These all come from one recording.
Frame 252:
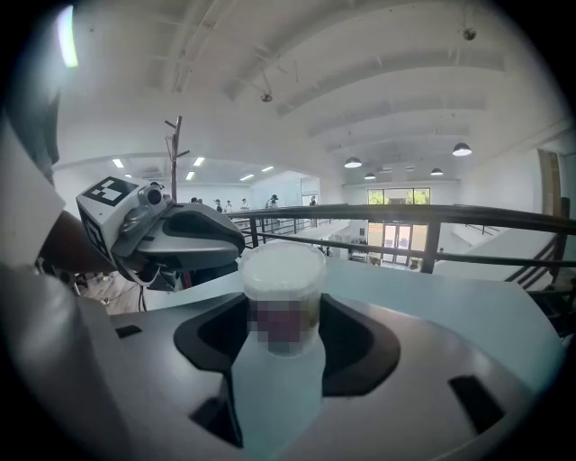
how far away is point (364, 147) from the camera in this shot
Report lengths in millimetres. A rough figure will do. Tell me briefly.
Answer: Maybe 4341mm.
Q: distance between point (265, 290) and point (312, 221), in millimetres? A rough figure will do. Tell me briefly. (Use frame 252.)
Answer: My estimate is 4845mm.
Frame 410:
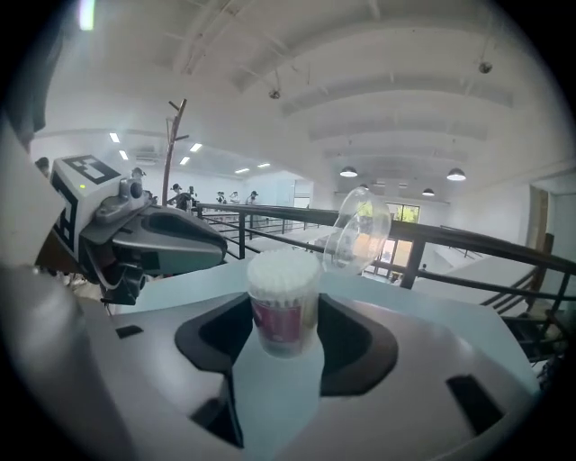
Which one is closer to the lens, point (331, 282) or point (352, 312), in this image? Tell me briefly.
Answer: Point (352, 312).
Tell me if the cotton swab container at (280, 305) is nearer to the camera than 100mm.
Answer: yes
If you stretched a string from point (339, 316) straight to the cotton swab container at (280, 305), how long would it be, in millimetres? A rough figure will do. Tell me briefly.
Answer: 33mm or so.
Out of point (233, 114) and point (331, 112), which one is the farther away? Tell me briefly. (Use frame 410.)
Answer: Point (331, 112) is the more distant one.
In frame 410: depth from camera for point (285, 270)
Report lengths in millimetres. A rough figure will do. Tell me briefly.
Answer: Estimated at 83mm.
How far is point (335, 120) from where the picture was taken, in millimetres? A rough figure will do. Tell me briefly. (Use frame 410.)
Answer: Around 3257mm.
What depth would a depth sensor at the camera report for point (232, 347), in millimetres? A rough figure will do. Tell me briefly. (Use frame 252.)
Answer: Close to 62mm.
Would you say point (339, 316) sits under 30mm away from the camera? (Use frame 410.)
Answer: no
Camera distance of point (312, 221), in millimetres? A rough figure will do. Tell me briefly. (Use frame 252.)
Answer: About 4821mm.
